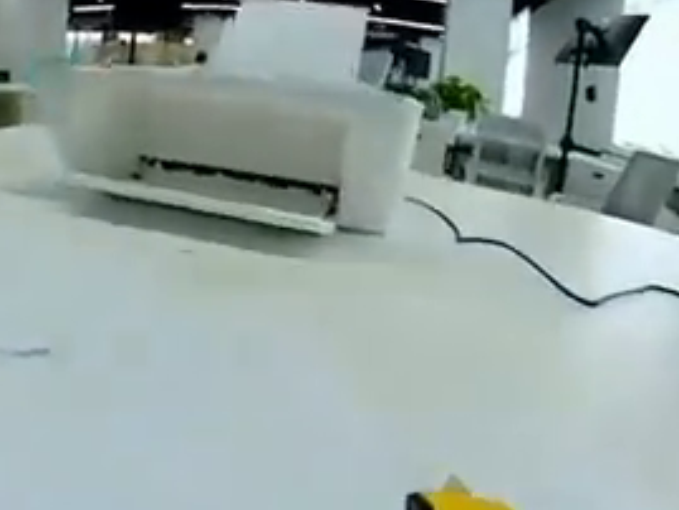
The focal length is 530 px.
what is the distance from camera to the spot at (51, 210) minus the distance to the spot at (427, 427)
Answer in centimetres. Answer in a sentence.
Answer:
From the viewpoint, the spot at (51, 210) is farther than the spot at (427, 427) by approximately 29.8 centimeters.
How much farther into the scene does the spot at (541, 334) lie than the spot at (309, 407) in centimetres? Answer in a sentence.
Answer:
The extra depth of the spot at (541, 334) over the spot at (309, 407) is 16.7 centimeters.
what depth is the spot at (233, 415) at
Answer in centimetres. Answer in a sentence.
Answer:
The distance from the camera to the spot at (233, 415) is 26.0 centimeters.
Guess how far the spot at (147, 256) is from the lens. Answer in centimetres. Answer in a sentence.
Answer:
The distance from the camera to the spot at (147, 256) is 48.0 centimeters.
How far is the spot at (190, 271) from me, looking through this camera in centimetres? Answer in a sentence.
Answer:
From where the picture was taken, the spot at (190, 271) is about 45.7 centimeters away.
